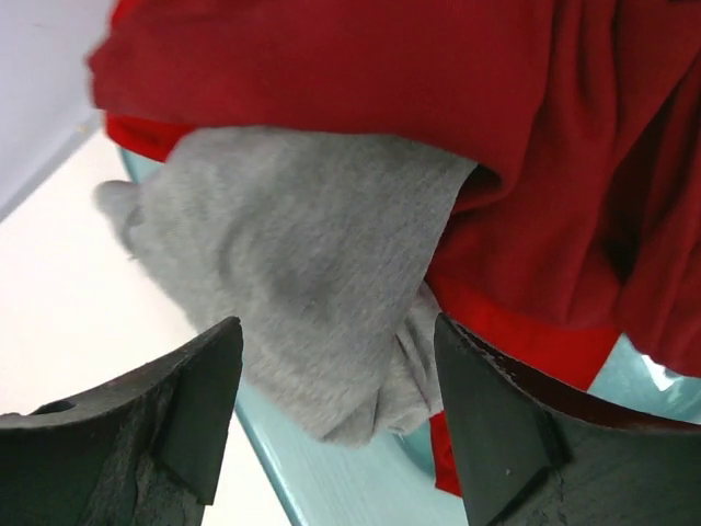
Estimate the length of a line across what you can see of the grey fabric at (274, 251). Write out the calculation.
Actual size ~ 10.3 cm
Edge pixels: (256, 387), (291, 132)
Size in the image = sqrt((291 - 256)**2 + (387 - 132)**2) = 257 px
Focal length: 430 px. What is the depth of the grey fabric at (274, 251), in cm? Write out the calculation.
Distance from the camera = focal length * actual size / size in the image = 430 * 10.3 / 257 = 17.2 cm
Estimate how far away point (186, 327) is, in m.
0.324
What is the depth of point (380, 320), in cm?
16.7
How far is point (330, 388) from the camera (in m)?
0.173
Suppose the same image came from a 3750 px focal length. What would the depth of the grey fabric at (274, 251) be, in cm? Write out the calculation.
Distance from the camera = focal length * actual size / size in the image = 3750 * 10.3 / 257 = 150.3 cm
